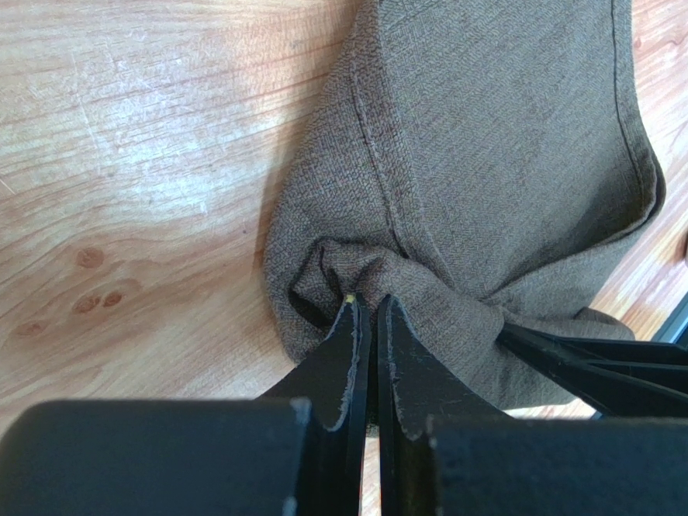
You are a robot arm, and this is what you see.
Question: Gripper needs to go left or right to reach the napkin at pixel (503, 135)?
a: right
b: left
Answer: a: right

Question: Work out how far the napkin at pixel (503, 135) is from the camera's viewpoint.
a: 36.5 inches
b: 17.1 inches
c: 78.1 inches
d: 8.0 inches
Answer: d: 8.0 inches

